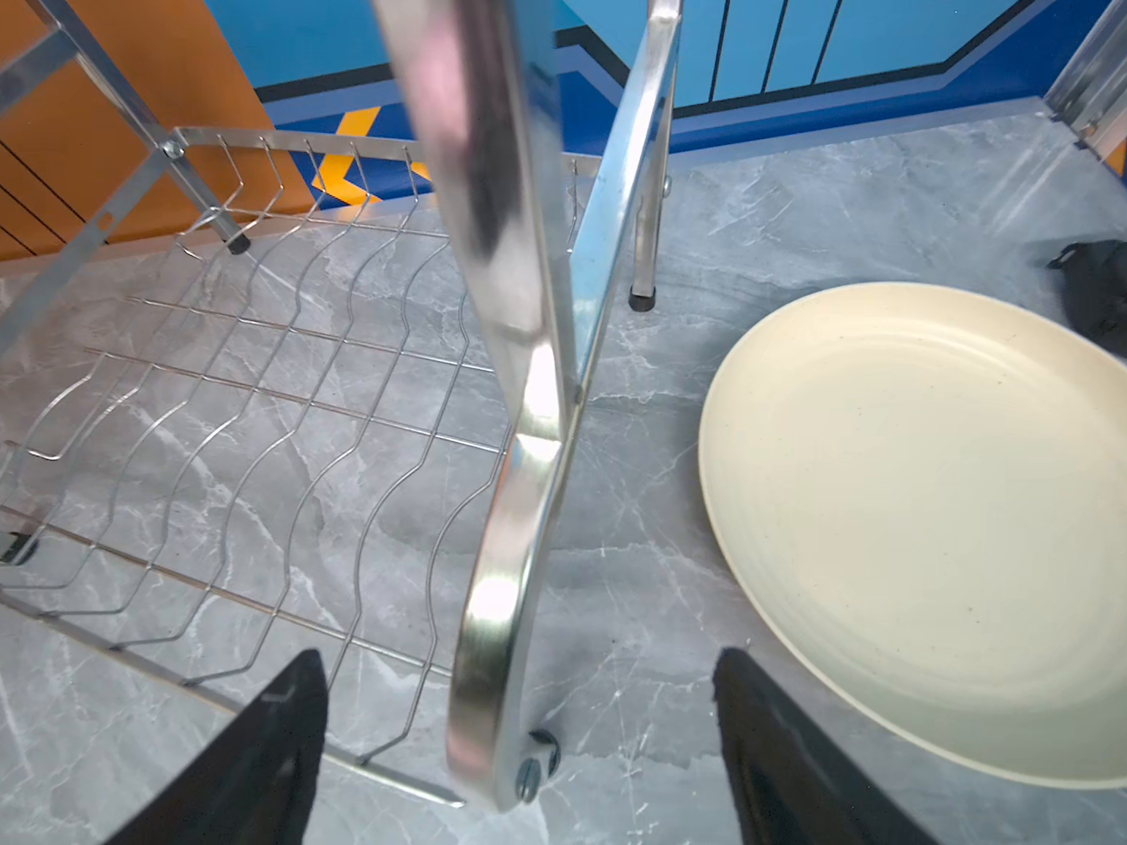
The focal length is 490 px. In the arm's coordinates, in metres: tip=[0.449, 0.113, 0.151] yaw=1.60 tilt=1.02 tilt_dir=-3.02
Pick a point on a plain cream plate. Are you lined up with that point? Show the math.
Plain cream plate: pixel (973, 511)
Spot straight below the gripper: (515, 673)
Error right in the image ≈ 0.185 m
Error up in the image ≈ 0.064 m
Image right, in the arm's axes = (cos(yaw), sin(yaw)) = (cos(1.60), sin(1.60)) = (-0.029, 1.000)
Image up, in the arm's axes = (-sin(yaw), cos(yaw)) = (-1.000, -0.029)
Move = error right × image right + error up × image up = 0.185 × (-0.029, 1.000) + 0.064 × (-1.000, -0.029) = (-0.069, 0.183) m
Goal = tip + move = (0.449, 0.113) + (-0.069, 0.183) = (0.380, 0.296) m
Length of the move = √((-0.069)² + 0.183²) = 0.196 m
Lined up (within 0.02 m)? 0.196 ≥ 0.02, so no
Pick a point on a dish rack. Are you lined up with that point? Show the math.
Dish rack: pixel (329, 380)
Spot straight below the gripper: (515, 673)
Error right in the image ≈ -0.140 m
Error up in the image ≈ 0.163 m
Image right, in the arm's axes = (cos(yaw), sin(yaw)) = (cos(1.60), sin(1.60)) = (-0.029, 1.000)
Image up, in the arm's axes = (-sin(yaw), cos(yaw)) = (-1.000, -0.029)
Move = error right × image right + error up × image up = -0.140 × (-0.029, 1.000) + 0.163 × (-1.000, -0.029) = (-0.159, -0.145) m
Goal = tip + move = (0.449, 0.113) + (-0.159, -0.145) = (0.290, -0.032) m
Length of the move = √((-0.159)² + (-0.145)²) = 0.215 m
Lined up (within 0.02 m)? 0.215 ≥ 0.02, so no
